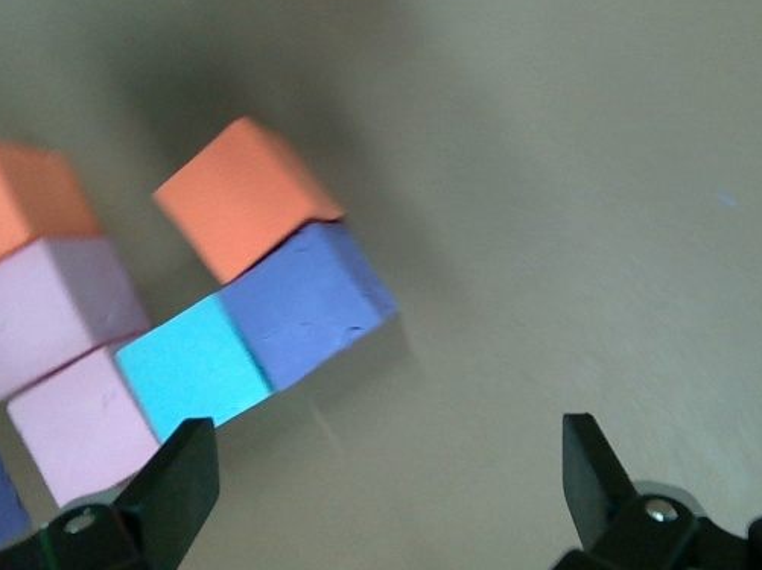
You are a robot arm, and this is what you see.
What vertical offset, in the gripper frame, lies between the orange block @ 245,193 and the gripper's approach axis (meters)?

Go 0.051 m up.

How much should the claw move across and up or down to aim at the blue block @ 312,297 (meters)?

Move 0.045 m left and 0.001 m up.

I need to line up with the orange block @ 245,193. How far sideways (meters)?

0.080 m left, roughly.

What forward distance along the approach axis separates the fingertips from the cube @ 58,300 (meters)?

0.135 m more.

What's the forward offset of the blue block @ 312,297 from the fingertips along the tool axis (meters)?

Approx. 0.126 m.

